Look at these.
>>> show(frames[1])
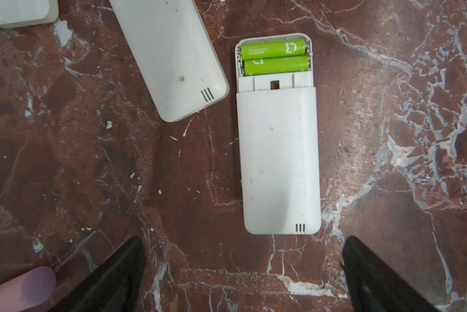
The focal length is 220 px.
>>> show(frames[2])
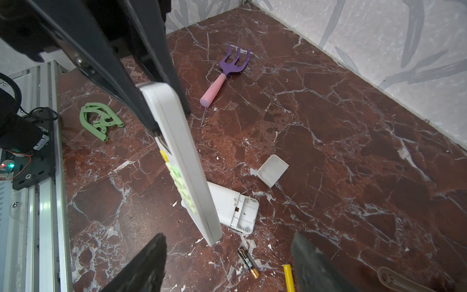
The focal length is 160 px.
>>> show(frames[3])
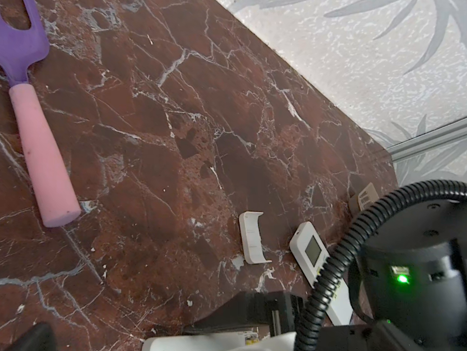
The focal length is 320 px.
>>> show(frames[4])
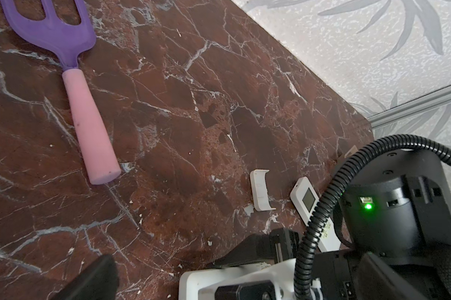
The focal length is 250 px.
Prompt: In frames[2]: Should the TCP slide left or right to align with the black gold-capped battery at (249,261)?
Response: right

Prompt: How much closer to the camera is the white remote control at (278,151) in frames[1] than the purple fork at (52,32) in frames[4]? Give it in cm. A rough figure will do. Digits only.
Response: 9

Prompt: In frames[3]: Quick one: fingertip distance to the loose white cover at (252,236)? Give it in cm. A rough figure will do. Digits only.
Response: 28

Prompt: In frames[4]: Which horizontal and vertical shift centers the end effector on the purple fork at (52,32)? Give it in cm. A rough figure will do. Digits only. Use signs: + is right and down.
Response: [-17, -6]

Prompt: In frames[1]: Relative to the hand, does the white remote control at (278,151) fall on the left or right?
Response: right

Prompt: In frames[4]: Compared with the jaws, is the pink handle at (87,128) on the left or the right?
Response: left

